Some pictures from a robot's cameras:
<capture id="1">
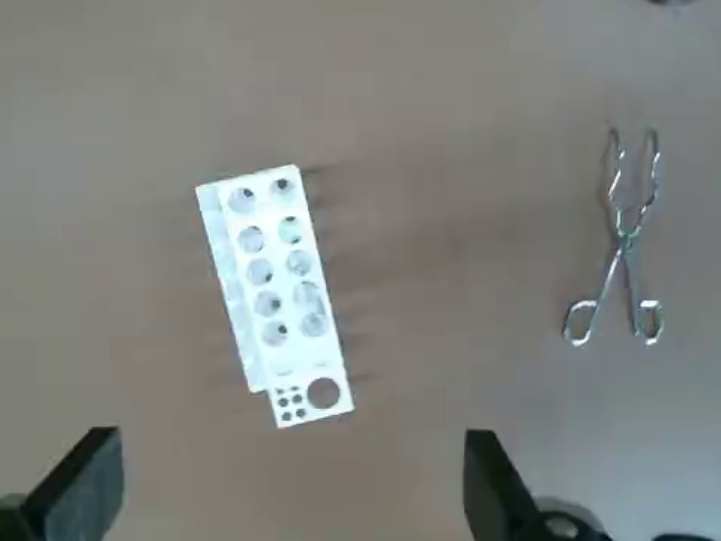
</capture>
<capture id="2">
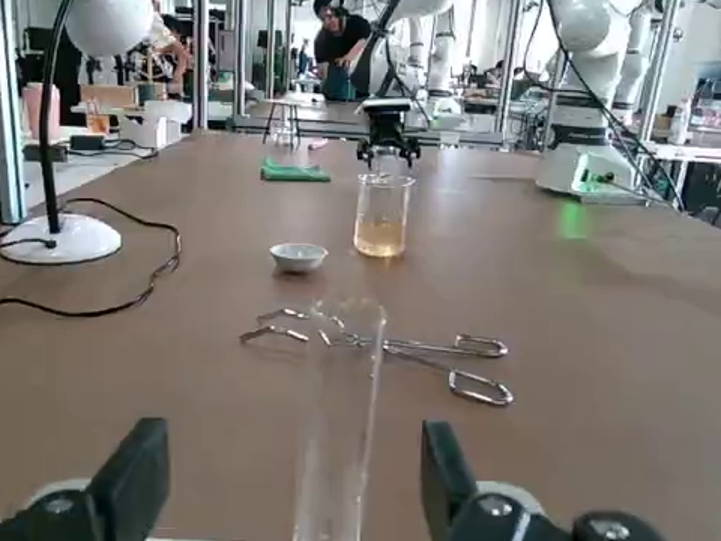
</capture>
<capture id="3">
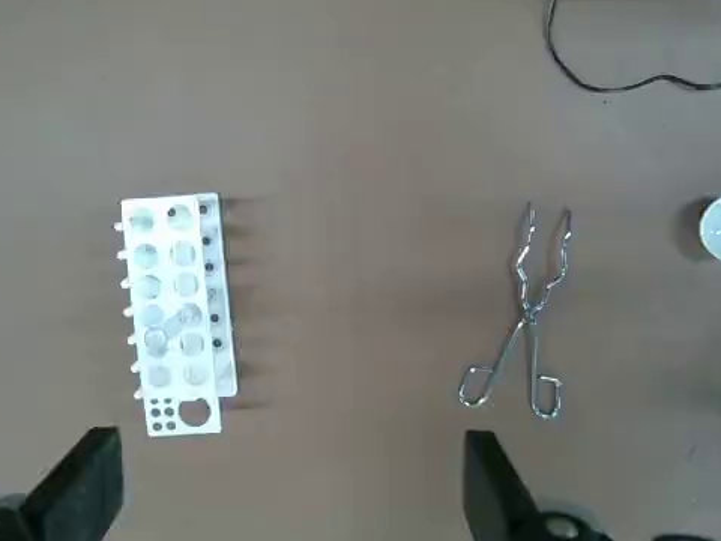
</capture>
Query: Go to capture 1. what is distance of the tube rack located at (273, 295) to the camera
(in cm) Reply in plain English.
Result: Maybe 49.5 cm.
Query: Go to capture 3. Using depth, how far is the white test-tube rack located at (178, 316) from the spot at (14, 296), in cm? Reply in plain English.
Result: 22.7 cm or so.
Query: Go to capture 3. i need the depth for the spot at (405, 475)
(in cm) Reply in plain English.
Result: That's 66.4 cm.
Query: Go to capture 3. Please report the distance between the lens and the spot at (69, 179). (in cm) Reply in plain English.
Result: Looks like 59.3 cm.
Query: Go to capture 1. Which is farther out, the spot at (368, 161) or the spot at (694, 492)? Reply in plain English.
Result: That's the spot at (694, 492).
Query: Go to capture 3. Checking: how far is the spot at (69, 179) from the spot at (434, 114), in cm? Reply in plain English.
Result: Looks like 38.8 cm.
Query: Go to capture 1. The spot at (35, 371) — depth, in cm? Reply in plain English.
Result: It's about 57.7 cm away.
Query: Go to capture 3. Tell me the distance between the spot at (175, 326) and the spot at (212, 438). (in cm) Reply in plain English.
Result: Around 18.1 cm, point to point.
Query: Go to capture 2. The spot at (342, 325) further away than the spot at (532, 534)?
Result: yep
